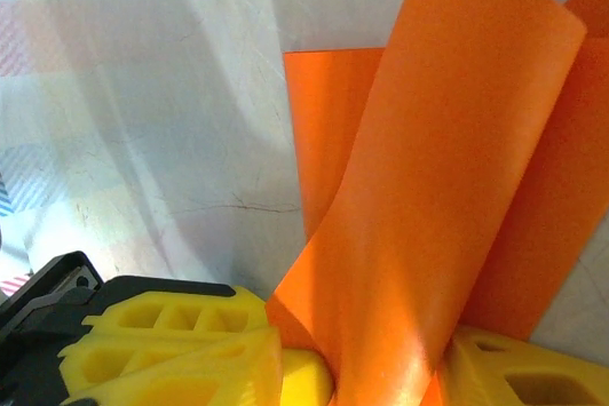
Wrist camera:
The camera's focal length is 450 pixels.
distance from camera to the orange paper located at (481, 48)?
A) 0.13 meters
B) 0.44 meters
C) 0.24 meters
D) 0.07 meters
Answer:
D
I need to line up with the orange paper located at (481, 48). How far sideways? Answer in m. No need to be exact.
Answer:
right 0.02 meters
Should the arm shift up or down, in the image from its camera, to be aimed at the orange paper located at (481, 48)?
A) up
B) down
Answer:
A
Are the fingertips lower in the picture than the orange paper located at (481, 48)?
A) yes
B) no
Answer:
A
